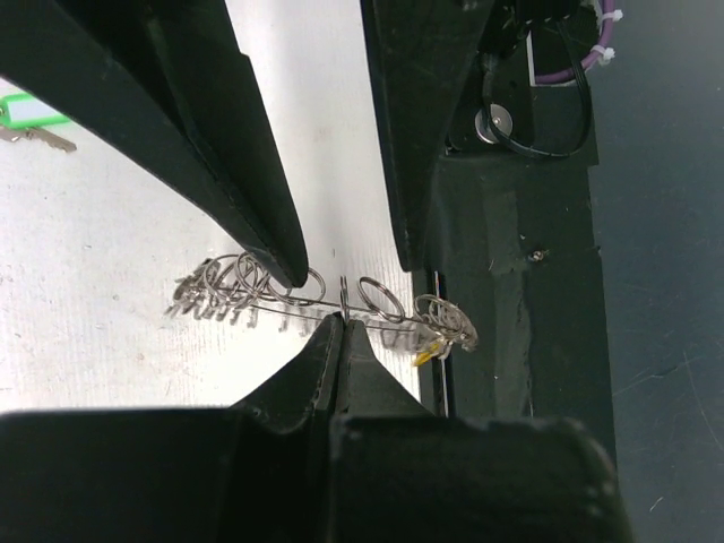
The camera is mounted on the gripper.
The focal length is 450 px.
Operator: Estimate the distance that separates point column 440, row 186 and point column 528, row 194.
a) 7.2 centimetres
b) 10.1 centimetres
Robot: a
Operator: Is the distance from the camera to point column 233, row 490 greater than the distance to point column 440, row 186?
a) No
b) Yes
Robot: a
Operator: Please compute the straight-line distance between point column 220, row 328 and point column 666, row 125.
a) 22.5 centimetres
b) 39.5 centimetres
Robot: b
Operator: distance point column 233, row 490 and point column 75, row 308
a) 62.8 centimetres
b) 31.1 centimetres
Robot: b
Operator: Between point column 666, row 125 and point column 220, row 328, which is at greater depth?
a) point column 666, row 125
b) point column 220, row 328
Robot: a
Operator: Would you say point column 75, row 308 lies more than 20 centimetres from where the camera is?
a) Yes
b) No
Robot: a
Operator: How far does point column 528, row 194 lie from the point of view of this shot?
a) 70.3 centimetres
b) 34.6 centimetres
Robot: b
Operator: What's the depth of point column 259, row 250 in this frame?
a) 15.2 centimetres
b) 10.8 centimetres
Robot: b
